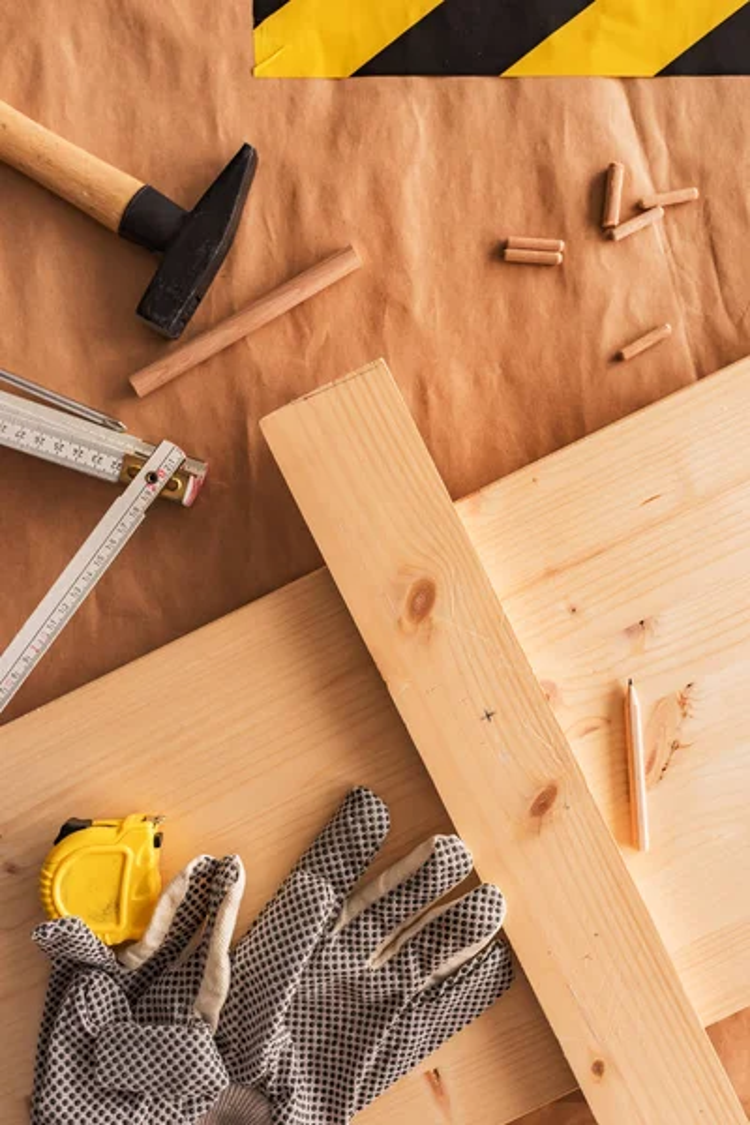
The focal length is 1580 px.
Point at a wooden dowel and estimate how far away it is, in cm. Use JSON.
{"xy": [246, 321], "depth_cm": 84.5}
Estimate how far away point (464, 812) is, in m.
0.768
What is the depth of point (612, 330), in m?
0.859
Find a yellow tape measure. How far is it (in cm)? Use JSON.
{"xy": [105, 874], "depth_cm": 76.9}
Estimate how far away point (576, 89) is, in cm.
86.3
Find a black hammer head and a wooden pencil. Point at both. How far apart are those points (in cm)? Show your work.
Black hammer head: at (186, 242), depth: about 83.2 cm
Wooden pencil: at (636, 769), depth: about 78.7 cm
Difference across the image: about 35.5 cm
Depth difference = 83.2 - 78.7 = 4.5 cm
Straight-line distance = sqrt(difference across the image^2 + depth difference^2) = sqrt(35.5^2 + 4.5^2) = 35.8 cm
